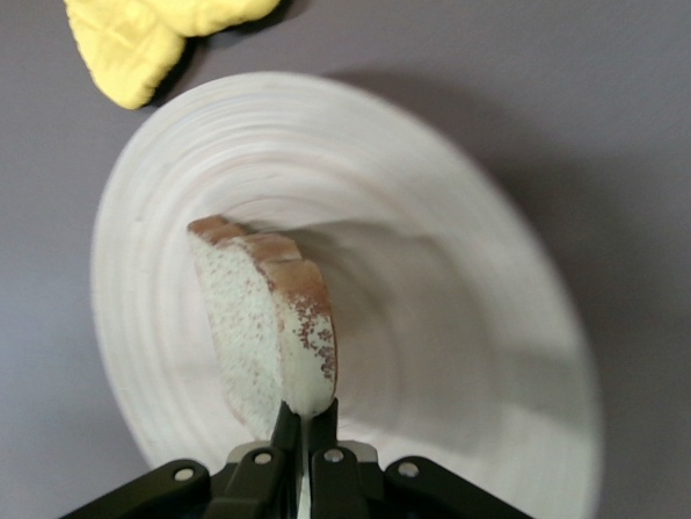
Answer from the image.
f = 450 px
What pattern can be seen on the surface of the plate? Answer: The plate has a pattern of concentric rings.
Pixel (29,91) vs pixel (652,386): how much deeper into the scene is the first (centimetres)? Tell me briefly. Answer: Pixel (29,91) sits 17.9 centimeters further back.
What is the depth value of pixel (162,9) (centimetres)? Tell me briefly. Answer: About 22.5 centimeters.
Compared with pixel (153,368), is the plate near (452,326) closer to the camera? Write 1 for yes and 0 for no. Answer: 1
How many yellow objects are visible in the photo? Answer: There is one yellow object visible.
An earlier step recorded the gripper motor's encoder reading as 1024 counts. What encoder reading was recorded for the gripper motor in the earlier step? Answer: The recorded encoder reading was 1024 counts.
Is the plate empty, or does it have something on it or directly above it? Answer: Not empty
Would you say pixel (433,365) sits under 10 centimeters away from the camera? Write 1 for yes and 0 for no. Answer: 0
